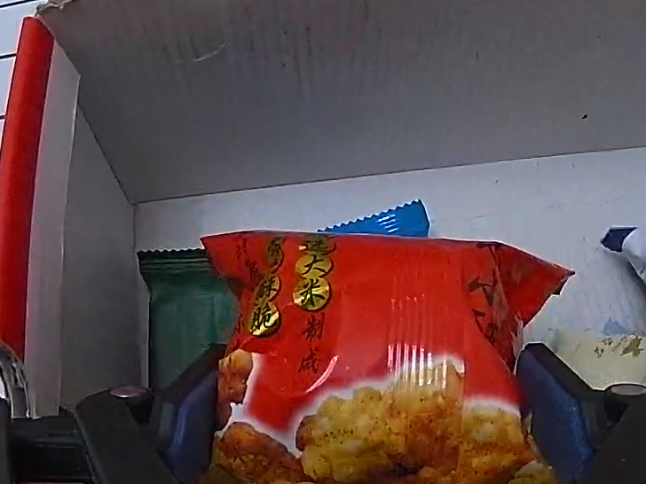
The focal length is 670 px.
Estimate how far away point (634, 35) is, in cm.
21.1
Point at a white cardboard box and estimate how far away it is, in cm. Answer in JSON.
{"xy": [550, 94], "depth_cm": 23.2}
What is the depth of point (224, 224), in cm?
24.6
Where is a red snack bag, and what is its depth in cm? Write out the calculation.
Location: (367, 390)
Edge pixels: (219, 371), (516, 386)
Size in the image = √((516 − 219)² + (386 − 371)²) = 297 px
Physical size ≈ 5.7 cm
Distance from the camera = focal length × physical size / size in the image = 670 × 5.7 / 297 = 12.9 cm
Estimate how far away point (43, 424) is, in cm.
9.1
